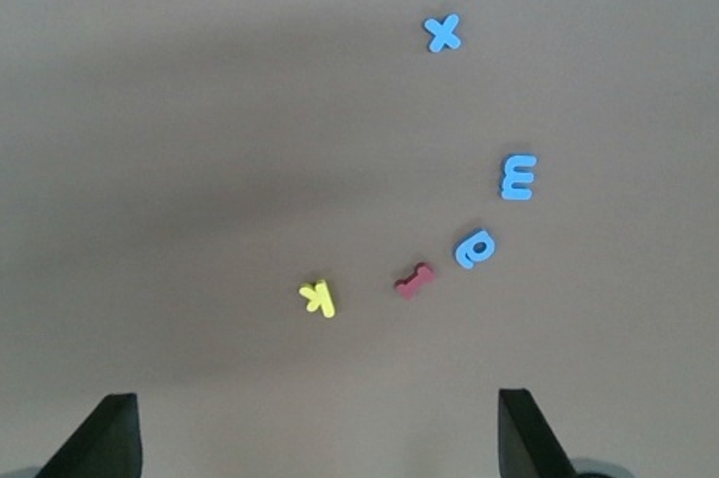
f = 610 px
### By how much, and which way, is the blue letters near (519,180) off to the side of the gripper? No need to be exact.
Right 14 centimeters.

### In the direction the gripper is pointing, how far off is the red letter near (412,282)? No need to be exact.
34 centimeters.

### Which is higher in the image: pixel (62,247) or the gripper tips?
Pixel (62,247).

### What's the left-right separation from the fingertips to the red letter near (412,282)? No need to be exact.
Right 6 centimeters.

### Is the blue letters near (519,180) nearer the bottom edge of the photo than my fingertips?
No.

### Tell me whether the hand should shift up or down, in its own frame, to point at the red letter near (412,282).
Down.

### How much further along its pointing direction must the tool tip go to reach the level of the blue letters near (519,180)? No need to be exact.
32 centimeters.

